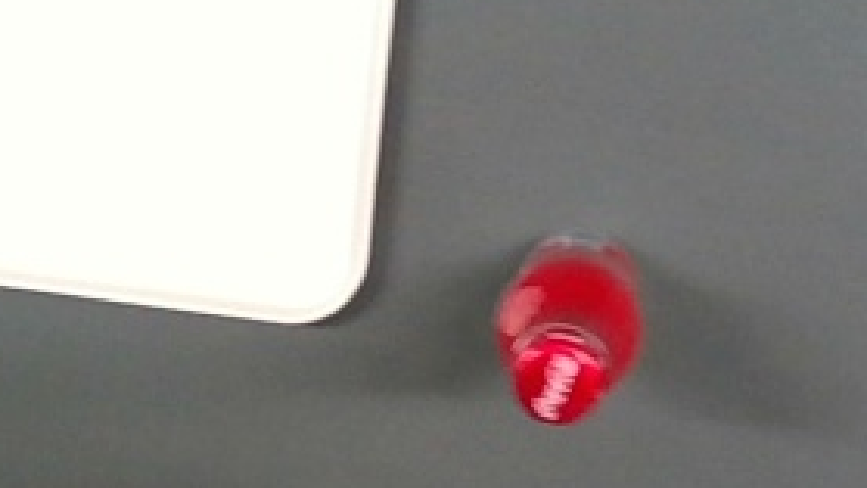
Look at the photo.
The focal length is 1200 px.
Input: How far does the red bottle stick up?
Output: 185 millimetres
